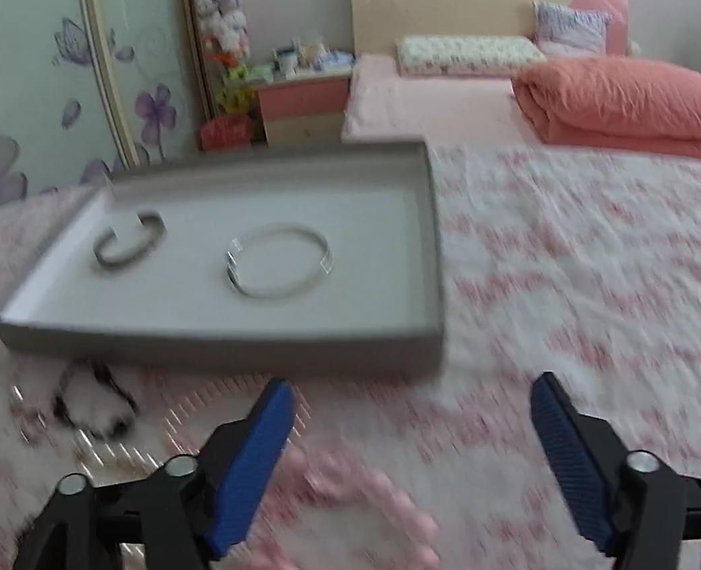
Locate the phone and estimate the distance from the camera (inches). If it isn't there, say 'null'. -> null
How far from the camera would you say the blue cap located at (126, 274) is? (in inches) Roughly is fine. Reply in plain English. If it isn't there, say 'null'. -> null
